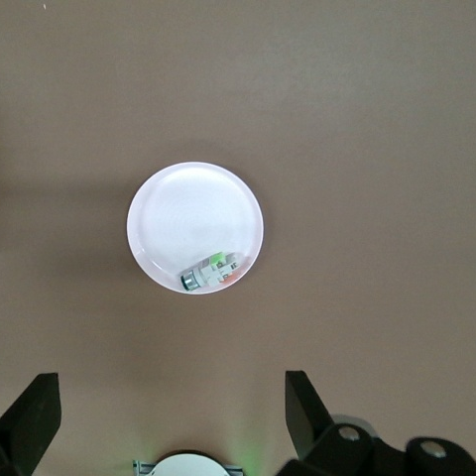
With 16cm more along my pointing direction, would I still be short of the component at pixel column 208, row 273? Yes.
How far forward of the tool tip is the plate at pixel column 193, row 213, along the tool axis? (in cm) 37.3cm.
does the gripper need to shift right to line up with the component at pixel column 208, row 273 Yes.
